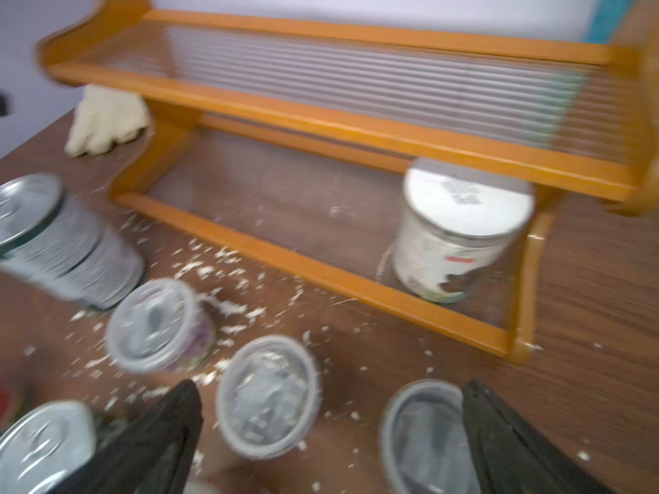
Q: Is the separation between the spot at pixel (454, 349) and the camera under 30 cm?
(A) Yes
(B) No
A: (A) Yes
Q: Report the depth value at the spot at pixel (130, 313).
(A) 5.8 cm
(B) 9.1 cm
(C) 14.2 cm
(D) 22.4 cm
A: (D) 22.4 cm
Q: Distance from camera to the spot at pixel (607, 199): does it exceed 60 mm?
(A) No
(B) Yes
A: (B) Yes
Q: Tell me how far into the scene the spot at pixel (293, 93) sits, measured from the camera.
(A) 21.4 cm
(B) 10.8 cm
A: (A) 21.4 cm
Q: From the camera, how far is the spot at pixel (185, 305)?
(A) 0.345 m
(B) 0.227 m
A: (B) 0.227 m
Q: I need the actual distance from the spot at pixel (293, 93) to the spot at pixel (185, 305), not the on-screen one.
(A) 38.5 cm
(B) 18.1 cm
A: (B) 18.1 cm
